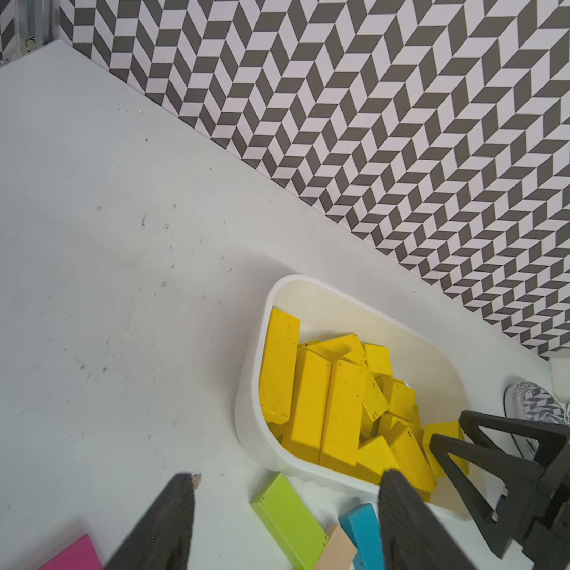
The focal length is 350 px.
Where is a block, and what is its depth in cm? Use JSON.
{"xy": [283, 512], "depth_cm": 27.2}
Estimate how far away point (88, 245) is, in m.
0.316
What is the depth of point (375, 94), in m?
0.421
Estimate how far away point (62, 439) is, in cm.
23.7
